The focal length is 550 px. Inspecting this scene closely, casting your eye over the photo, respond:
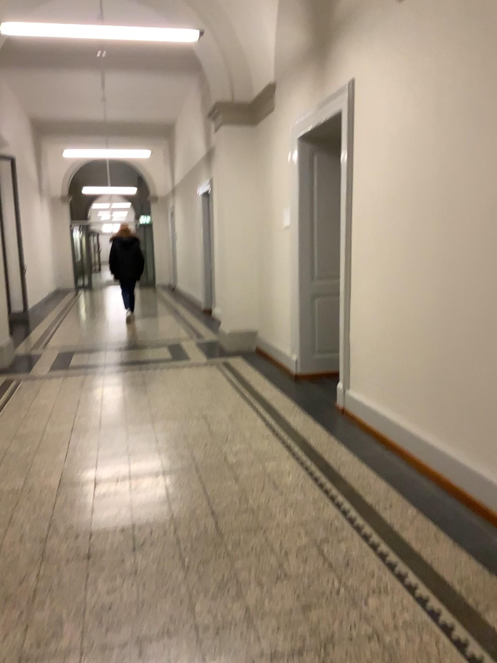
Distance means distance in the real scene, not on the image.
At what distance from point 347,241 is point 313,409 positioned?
1.36 meters

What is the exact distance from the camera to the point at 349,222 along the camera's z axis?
13.0ft

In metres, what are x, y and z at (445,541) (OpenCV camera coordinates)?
(0.89, 0.98, 2.48)

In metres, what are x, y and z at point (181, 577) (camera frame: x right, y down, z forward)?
(-0.27, 1.04, 2.27)

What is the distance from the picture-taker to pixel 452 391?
2955mm

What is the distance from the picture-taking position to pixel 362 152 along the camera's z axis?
3.83m

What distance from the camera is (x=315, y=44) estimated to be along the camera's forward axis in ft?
15.8

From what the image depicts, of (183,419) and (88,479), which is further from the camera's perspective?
(183,419)

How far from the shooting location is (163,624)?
2.00m

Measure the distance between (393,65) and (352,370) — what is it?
208 centimetres

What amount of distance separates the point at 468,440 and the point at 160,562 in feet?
5.43

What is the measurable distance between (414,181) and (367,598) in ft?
7.39

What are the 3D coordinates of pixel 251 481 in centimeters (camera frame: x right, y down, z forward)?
(2, 90, 314)

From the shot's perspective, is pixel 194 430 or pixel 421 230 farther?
pixel 194 430

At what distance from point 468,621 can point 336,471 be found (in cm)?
130

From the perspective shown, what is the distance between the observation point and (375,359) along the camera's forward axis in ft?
12.6

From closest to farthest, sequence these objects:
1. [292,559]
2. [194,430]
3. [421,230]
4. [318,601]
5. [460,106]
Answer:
[318,601] < [292,559] < [460,106] < [421,230] < [194,430]

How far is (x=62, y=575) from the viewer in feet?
7.57

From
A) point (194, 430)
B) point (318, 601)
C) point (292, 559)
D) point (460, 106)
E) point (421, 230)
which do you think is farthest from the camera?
point (194, 430)

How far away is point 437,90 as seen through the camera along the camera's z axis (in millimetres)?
2973

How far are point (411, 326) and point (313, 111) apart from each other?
225cm

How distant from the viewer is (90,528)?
2670 millimetres
